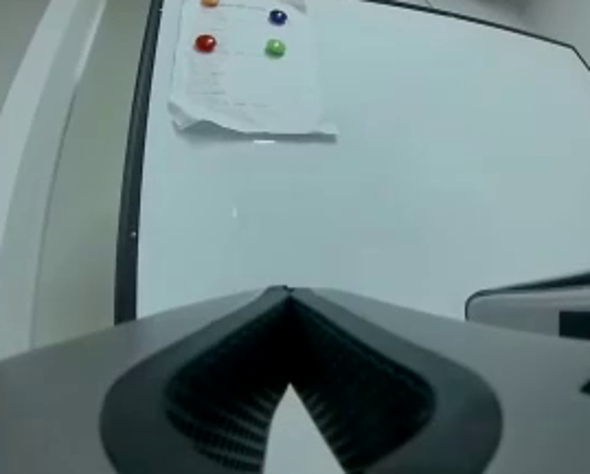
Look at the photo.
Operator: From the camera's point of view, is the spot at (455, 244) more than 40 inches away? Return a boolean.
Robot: False
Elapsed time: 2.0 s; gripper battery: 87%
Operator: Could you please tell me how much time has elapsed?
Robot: 2.0 s
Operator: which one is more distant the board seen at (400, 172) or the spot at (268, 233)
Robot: The board seen at (400, 172).
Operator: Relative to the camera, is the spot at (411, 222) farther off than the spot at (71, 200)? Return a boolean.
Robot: False
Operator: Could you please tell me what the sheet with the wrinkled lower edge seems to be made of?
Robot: Thin white paper
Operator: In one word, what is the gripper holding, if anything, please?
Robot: Nothing
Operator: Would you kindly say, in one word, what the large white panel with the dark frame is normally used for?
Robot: Writing
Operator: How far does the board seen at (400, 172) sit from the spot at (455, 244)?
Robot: Approximately 4.5 inches.
